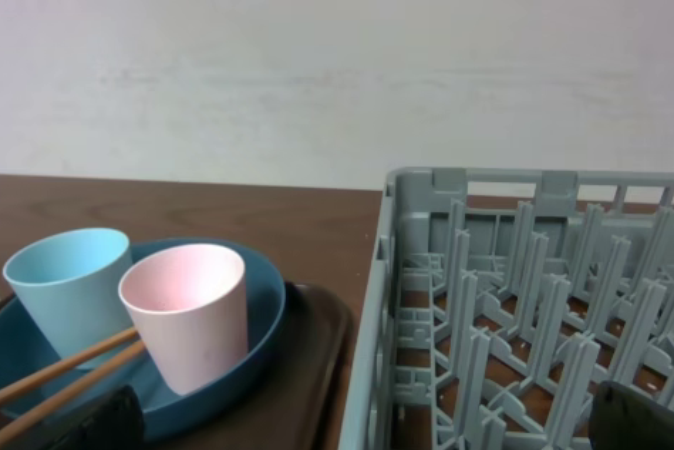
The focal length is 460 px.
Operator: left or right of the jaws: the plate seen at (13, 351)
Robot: left
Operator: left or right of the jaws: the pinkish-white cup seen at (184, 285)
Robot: left
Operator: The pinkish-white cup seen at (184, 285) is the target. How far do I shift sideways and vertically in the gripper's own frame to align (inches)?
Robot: left 4.6 inches, then down 3.1 inches
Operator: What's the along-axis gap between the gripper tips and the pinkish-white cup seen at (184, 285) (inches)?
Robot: 8.0 inches
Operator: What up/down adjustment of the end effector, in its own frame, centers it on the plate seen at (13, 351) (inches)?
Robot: down 4.6 inches
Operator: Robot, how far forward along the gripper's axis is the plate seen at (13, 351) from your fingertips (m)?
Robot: 0.180 metres
